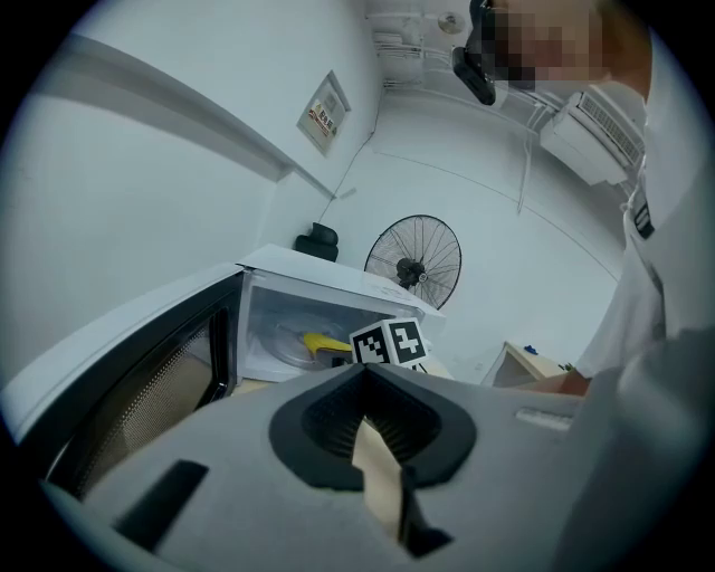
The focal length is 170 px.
The camera is separated from the spot at pixel [354, 210] by 1.7 metres.
The spot at pixel [226, 391] and the spot at pixel [383, 175] differ in depth, and the closer of them is the spot at pixel [226, 391].
Measured point to point, the spot at pixel [383, 175] and the spot at pixel [354, 210] are 0.5 metres apart.
Going straight from the spot at pixel [226, 391] to the spot at pixel [450, 306] covers 1.7 metres.
In camera coordinates, the spot at pixel [480, 186] has a depth of 1.3 metres.
